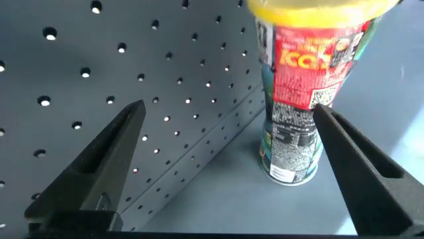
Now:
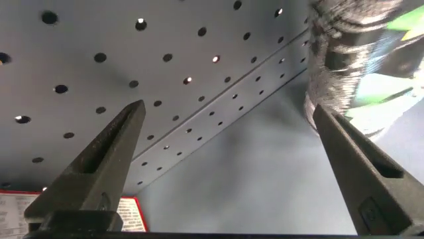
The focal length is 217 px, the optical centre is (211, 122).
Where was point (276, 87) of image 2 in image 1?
[234, 134]
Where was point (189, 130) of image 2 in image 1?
[175, 172]
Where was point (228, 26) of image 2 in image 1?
[202, 97]
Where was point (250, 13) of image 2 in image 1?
[215, 88]
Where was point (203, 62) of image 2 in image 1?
[187, 120]
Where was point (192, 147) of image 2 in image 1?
[177, 188]
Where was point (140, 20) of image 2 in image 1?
hidden
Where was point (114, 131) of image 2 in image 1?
on the gripper
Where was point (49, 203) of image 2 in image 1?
on the gripper
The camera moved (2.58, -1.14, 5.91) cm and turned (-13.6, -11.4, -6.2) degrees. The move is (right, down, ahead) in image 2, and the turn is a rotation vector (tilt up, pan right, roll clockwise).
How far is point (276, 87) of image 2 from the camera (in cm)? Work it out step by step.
In image 1: (234, 134)
Lens distortion: small
Corrected for the turn = (234, 134) rotated by (13.6, 11.4, 6.2) degrees = (281, 86)
Shift in x = 281 − 276 = 5 px, too small to triangulate
Depth ≈ 21.2 cm
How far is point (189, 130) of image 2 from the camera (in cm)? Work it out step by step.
In image 1: (175, 172)
Lens distortion: small
Corrected for the turn = (175, 172) rotated by (13.6, 11.4, 6.2) degrees = (217, 118)
Shift in x = 217 − 189 = 28 px
Pixels from centre = 217 − 211 = 6 px
Depth = (focal length × move right − pixels from centre × move ahead) / shift = (217 × 2.58 − 6 × 5.91) / 28 = (559.86 − 35.46) / 28 = 524.4 / 28 = 18.7 cm
